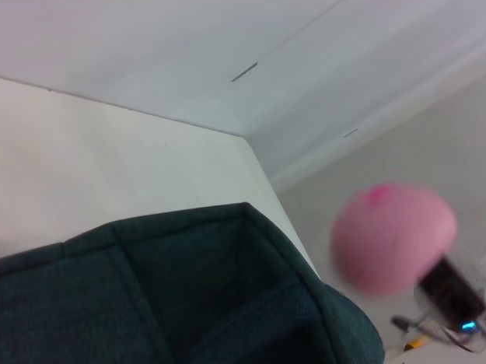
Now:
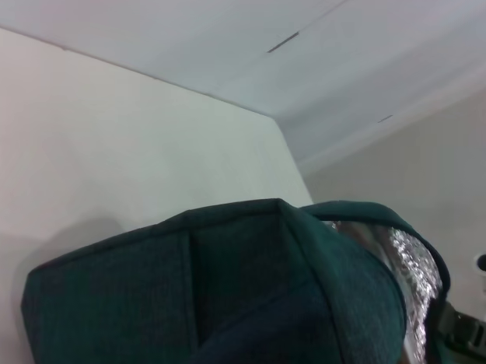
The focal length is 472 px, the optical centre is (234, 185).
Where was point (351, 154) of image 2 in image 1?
[321, 167]
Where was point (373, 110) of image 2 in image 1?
[336, 126]
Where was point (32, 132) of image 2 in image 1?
[28, 160]
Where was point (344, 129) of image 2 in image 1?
[311, 144]
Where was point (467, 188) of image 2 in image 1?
[431, 194]
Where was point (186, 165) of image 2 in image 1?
[162, 183]
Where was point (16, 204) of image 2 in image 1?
[18, 221]
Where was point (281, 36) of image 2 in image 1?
[241, 66]
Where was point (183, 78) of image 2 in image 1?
[157, 106]
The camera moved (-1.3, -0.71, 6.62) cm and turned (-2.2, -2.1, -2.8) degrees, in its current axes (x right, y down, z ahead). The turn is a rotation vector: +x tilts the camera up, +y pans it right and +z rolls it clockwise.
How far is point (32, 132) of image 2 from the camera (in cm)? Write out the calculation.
In image 1: (28, 160)
Lens distortion: small
With the camera's turn undone = (28, 160) rotated by (2.2, 2.1, 2.8) degrees = (50, 133)
Disparity in x = 50 − 32 = 18 px
Pixels from centre = 50 − 234 = -184 px
Depth = (focal length × move right − pixels from centre × move ahead) ÷ disparity = (472 × (-1.3) − (-184) × 6.62) ÷ 18 = (-613.6 − (-1218.08)) ÷ 18 = 604.48 ÷ 18 = 33.6 cm
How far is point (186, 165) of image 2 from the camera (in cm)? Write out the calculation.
In image 1: (162, 183)
Lens distortion: small
With the camera's turn undone = (162, 183) rotated by (2.2, 2.1, 2.8) degrees = (180, 162)
Disparity in x = 180 − 186 = -6 px, too small to triangulate
Depth ≈ 51.2 cm
